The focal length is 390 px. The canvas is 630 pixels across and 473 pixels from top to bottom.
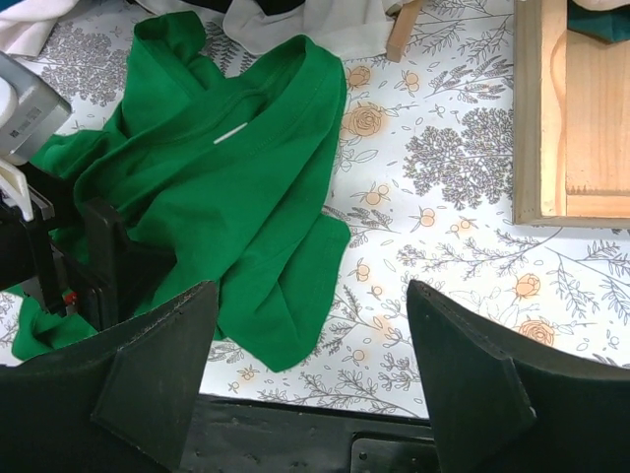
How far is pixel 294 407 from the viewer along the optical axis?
0.324 m

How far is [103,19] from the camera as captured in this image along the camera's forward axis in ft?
1.214

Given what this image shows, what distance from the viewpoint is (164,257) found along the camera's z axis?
26.7 centimetres

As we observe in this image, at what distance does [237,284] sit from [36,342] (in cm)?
17.5

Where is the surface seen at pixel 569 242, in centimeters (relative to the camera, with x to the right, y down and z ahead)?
(19.8, 0.2, 29.9)

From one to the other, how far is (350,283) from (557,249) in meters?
0.164

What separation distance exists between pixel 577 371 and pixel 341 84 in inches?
10.64

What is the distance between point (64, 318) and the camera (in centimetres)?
30.5

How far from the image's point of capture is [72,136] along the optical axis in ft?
1.008

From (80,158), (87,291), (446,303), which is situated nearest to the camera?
(446,303)

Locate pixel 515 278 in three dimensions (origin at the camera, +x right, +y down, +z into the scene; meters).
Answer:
(0.157, 0.029, 0.303)

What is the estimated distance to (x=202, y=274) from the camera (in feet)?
0.887

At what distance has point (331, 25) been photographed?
0.316 metres

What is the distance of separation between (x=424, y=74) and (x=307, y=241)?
0.172 m

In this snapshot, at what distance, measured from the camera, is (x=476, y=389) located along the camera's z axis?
0.085 meters

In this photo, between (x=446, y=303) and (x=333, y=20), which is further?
(x=333, y=20)

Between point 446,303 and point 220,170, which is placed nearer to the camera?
point 446,303

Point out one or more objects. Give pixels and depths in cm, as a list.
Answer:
- white tag (232, 133): 28.8 cm
- green t-shirt (246, 207): 27.1 cm
